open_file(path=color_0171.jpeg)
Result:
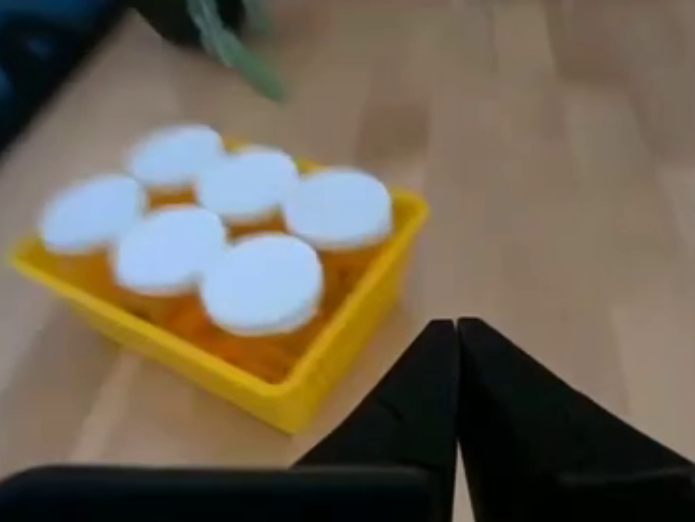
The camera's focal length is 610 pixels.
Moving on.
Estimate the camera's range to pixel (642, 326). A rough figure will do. 11 inches
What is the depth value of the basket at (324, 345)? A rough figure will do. 8 inches
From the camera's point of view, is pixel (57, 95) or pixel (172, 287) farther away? Pixel (57, 95)
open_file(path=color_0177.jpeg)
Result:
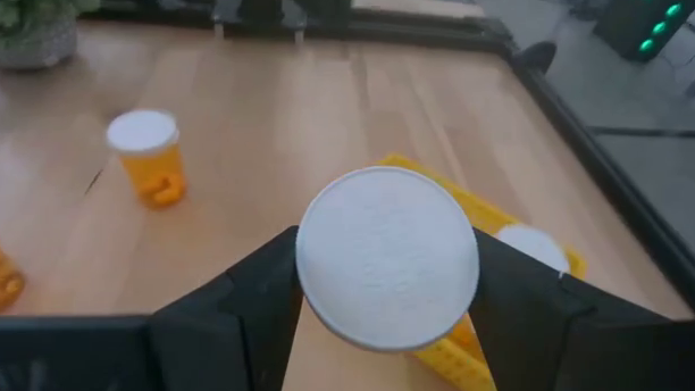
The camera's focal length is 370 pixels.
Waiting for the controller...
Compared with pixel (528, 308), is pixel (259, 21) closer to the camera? No
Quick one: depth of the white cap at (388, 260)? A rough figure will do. 3 inches
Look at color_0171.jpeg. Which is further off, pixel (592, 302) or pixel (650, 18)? Pixel (650, 18)
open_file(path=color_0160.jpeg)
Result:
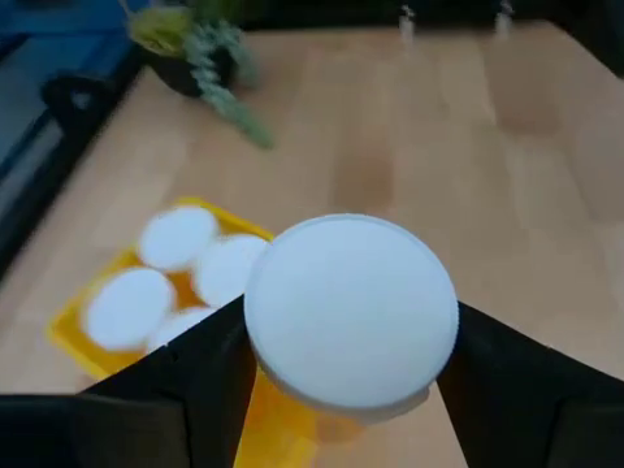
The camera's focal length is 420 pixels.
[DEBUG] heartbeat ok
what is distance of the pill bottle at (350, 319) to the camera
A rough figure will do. 3 inches
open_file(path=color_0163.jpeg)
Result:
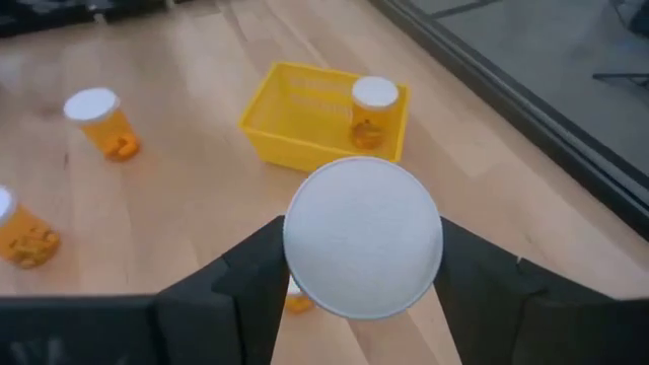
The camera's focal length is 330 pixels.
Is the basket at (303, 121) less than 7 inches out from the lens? No
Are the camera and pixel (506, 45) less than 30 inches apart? No
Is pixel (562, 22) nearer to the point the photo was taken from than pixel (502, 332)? No
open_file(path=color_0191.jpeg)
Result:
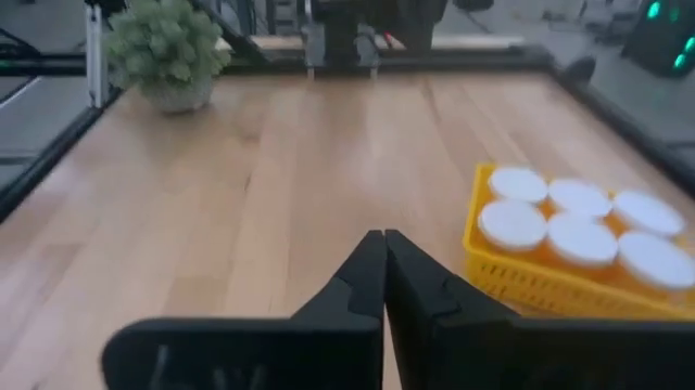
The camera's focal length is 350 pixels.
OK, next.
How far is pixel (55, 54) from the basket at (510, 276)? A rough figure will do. 30 inches
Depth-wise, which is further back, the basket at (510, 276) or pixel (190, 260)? Pixel (190, 260)
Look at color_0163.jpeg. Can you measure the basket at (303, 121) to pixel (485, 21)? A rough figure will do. 99 inches
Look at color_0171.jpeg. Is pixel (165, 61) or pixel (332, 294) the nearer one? Pixel (332, 294)
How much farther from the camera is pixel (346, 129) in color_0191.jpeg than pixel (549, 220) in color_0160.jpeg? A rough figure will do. 7 inches
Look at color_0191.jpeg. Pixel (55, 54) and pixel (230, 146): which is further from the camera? Pixel (55, 54)
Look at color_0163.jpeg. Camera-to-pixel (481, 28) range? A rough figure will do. 90 inches
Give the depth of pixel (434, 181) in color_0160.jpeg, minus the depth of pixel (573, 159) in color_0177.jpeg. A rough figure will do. -3 inches
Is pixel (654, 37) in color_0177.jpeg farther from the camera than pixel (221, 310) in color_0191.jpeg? Yes
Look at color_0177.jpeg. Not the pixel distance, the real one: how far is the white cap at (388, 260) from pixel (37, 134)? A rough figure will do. 15 inches
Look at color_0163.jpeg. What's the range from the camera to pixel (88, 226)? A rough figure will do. 12 inches
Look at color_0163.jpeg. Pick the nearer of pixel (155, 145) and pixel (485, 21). Pixel (155, 145)
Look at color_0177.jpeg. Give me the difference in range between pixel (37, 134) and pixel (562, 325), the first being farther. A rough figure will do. 10 inches
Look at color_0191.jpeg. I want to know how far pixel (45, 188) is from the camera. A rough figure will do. 15 inches
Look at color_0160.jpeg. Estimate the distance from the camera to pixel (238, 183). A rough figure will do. 14 inches
